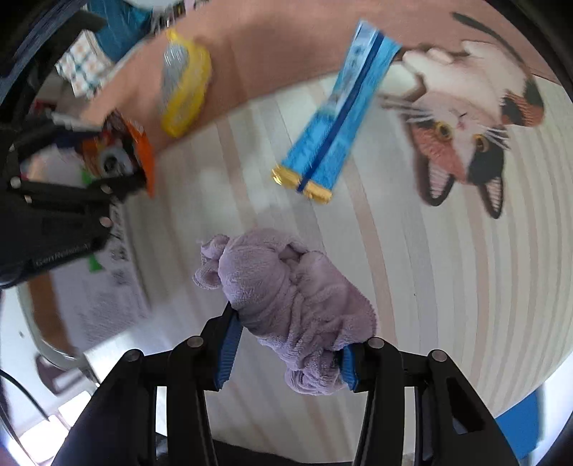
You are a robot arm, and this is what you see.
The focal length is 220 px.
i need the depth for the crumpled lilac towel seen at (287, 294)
about 97 millimetres
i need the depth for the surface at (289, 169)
about 151 millimetres
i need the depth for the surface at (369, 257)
about 153 millimetres
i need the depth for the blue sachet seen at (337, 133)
about 141 millimetres
